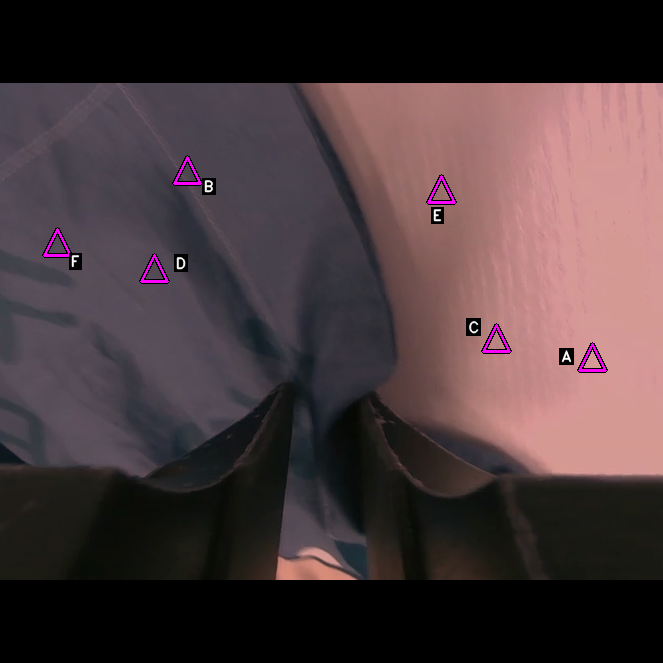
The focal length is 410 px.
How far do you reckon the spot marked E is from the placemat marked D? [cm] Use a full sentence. Measured in 3D, the distance from the spot marked E to the placemat marked D is 10.5 centimeters.
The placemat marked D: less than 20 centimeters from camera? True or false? True
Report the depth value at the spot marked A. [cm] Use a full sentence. As far as I can tell, the spot marked A is 11.1 centimeters from the camera.
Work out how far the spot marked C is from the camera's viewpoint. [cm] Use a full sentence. The camera sees the spot marked C at a depth of 11.8 centimeters.
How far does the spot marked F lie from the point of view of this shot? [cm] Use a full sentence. Looking through the camera, the spot marked F is about 16.2 centimeters away.
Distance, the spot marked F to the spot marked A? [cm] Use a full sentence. As the crow flies, the spot marked F to the spot marked A is 19.1 centimeters.
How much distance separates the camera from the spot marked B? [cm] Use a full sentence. Seen from the camera, the spot marked B lies at a depth of 12.7 centimeters.
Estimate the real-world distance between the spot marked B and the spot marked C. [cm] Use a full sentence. From the spot marked B to the spot marked C it is 10.6 centimeters.
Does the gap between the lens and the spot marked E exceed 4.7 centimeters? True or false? True
